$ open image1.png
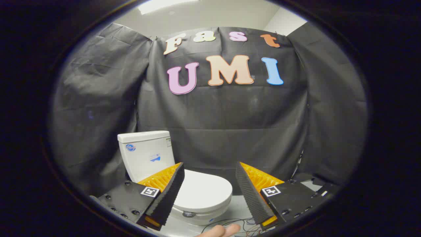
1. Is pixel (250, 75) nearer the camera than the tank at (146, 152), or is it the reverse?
The tank at (146, 152)
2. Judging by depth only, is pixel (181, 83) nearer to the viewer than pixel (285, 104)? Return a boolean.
False
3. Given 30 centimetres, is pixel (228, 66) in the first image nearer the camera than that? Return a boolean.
False
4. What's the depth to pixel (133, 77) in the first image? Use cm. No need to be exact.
71 centimetres
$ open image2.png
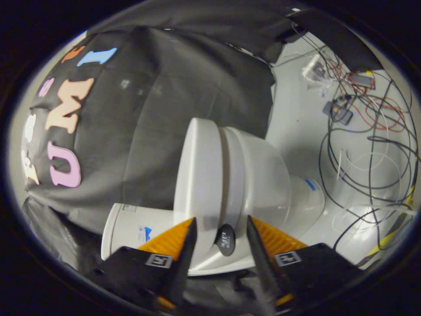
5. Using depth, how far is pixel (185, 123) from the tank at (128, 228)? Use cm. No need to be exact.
58 centimetres
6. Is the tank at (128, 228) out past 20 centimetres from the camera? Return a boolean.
True
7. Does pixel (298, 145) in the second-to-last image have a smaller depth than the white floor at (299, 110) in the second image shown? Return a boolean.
False
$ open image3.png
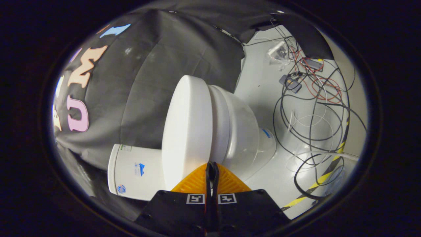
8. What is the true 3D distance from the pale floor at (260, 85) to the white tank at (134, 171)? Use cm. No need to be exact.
79 centimetres
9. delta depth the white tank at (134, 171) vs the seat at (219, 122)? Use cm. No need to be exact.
17 centimetres
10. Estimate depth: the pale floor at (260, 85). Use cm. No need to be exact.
53 centimetres
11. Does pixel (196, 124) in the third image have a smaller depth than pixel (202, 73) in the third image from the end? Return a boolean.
True
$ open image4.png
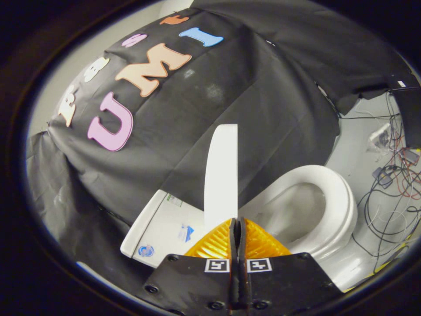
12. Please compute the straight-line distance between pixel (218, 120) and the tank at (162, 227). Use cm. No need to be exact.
56 centimetres
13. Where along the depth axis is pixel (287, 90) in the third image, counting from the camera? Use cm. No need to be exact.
38 centimetres
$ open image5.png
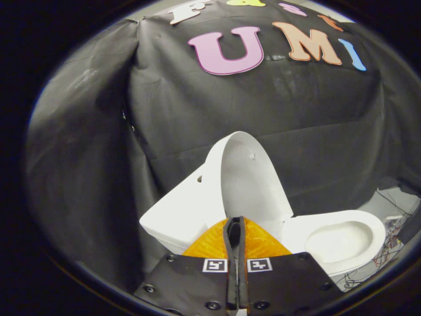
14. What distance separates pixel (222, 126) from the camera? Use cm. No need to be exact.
55 centimetres
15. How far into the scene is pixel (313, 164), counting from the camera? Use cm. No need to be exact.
54 centimetres
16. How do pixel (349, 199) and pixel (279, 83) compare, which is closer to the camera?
Pixel (279, 83)
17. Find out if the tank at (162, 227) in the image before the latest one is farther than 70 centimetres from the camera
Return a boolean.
False
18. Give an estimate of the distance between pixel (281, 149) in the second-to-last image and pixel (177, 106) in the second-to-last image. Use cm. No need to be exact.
58 centimetres
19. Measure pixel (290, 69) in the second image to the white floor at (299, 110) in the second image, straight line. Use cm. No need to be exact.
36 centimetres
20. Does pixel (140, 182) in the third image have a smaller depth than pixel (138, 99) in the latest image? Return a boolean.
True
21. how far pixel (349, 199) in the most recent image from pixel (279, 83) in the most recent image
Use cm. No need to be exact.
91 centimetres
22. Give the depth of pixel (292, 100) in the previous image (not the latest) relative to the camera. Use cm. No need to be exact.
66 centimetres
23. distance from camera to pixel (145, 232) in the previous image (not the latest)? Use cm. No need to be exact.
32 centimetres
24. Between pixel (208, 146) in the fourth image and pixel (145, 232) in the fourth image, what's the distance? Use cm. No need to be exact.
49 centimetres
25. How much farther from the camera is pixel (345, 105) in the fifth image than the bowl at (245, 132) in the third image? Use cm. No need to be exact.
25 centimetres
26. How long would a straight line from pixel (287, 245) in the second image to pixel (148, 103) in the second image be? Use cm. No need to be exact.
75 centimetres
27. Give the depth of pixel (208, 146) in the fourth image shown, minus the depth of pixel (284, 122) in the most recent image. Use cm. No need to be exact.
16 centimetres
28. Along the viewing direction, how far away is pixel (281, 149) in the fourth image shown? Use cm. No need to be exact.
69 centimetres
